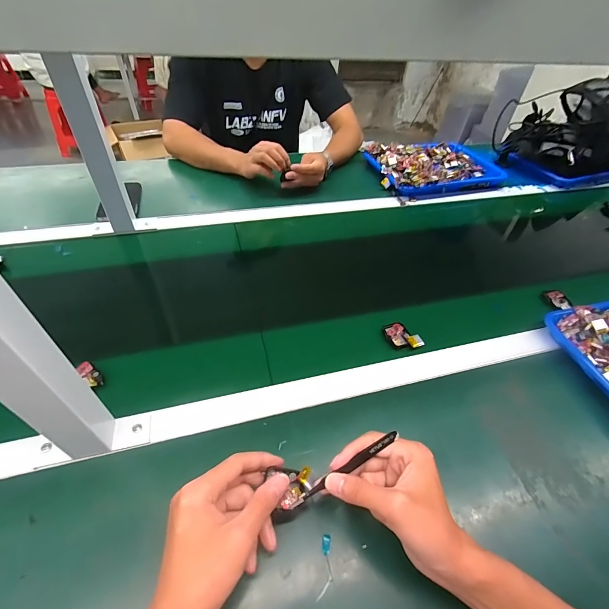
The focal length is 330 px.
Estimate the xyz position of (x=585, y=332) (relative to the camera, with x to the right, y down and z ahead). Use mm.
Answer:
(431, 43, 510)

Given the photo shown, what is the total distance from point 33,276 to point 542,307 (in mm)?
903

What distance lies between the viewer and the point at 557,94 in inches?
39.88

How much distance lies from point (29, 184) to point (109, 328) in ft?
1.25

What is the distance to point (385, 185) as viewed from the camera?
2.740ft

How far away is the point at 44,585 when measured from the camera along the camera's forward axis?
308 mm

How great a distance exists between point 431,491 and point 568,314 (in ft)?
1.37

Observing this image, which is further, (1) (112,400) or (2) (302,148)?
(2) (302,148)

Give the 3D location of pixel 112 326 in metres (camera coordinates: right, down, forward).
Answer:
(-0.412, 0.048, 0.716)

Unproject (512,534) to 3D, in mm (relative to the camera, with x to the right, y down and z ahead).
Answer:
(219, 243, 352)

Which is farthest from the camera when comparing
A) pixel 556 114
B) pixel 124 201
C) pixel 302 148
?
pixel 302 148

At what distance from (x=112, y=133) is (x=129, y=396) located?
7.872 feet

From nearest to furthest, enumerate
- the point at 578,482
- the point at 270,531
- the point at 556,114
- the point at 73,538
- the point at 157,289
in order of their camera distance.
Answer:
the point at 270,531 → the point at 73,538 → the point at 578,482 → the point at 157,289 → the point at 556,114

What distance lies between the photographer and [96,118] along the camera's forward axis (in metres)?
0.52

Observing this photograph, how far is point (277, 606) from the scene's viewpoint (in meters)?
0.30

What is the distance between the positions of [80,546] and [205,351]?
0.25m

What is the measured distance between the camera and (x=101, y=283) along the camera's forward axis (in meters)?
0.68

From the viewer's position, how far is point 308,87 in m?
0.98

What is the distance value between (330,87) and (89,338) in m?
0.92

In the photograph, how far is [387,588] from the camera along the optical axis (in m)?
0.32

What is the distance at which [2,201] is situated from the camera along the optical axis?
0.71 m

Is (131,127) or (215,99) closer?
(215,99)

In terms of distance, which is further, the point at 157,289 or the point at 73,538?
the point at 157,289
